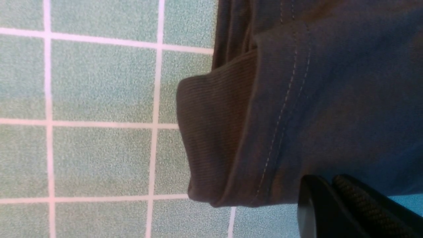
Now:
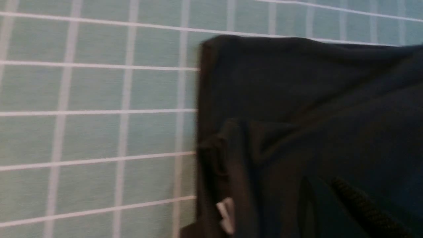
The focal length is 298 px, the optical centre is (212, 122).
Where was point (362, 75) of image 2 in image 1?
out of view
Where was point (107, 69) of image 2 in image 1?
out of view
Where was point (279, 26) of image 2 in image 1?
out of view
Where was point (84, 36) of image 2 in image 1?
out of view
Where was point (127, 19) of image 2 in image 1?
out of view
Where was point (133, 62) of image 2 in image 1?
out of view
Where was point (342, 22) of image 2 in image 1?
out of view
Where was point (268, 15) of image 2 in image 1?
out of view
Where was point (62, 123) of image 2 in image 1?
out of view
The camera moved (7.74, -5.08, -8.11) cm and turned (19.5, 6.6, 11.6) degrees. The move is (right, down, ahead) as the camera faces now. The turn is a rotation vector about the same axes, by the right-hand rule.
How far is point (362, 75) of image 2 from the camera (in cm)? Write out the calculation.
In image 1: out of view, so can't triangulate
Depth ~ 33.8 cm
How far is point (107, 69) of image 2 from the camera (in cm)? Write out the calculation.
In image 1: out of view, so can't triangulate
Depth ~ 25.3 cm
